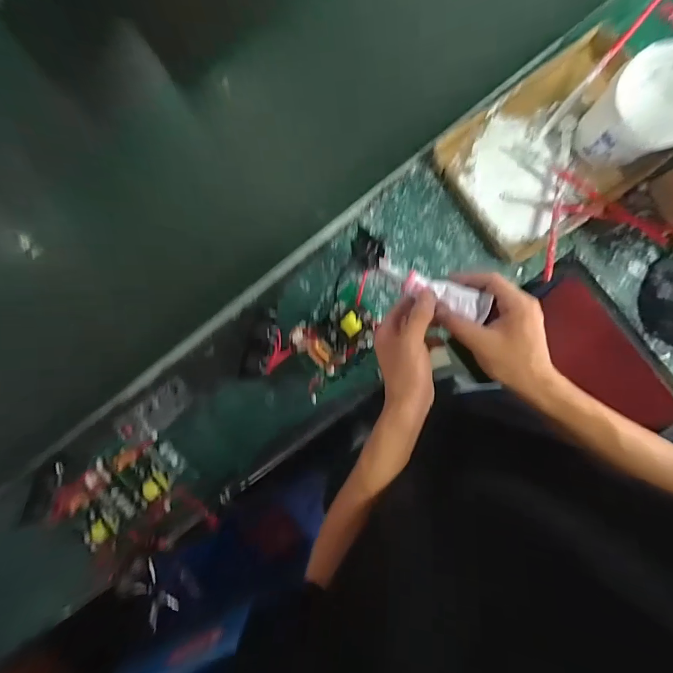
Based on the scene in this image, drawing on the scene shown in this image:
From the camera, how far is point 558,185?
0.579 meters

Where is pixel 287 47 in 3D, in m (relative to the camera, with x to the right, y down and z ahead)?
(-0.124, -0.728, 0.894)

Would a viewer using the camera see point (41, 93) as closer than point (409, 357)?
No

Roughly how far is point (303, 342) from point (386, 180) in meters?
0.320

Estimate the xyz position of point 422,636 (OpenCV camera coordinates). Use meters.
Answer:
(0.074, 0.258, 0.305)

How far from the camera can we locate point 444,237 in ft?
2.037

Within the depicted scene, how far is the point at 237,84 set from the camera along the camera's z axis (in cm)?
85.2

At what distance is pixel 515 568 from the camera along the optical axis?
0.311 meters

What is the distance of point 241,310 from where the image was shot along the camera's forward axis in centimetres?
65.6

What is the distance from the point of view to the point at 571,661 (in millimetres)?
268

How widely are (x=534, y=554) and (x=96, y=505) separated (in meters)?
0.745

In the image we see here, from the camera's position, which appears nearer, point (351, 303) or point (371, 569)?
point (371, 569)

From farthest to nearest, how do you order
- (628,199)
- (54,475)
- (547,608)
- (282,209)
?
(282,209), (54,475), (628,199), (547,608)

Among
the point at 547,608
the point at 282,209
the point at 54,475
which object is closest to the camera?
the point at 547,608

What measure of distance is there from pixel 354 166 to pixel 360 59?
260 millimetres

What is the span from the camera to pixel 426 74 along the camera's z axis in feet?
3.171

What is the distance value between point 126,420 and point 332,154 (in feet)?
2.873

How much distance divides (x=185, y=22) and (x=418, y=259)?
28.08 inches

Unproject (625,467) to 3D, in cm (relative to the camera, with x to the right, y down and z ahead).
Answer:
(25.2, 11.5, 30.9)

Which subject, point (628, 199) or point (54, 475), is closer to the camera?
point (628, 199)

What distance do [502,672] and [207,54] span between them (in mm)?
1122

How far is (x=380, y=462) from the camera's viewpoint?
1.190ft

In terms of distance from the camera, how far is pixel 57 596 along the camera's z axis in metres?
0.946
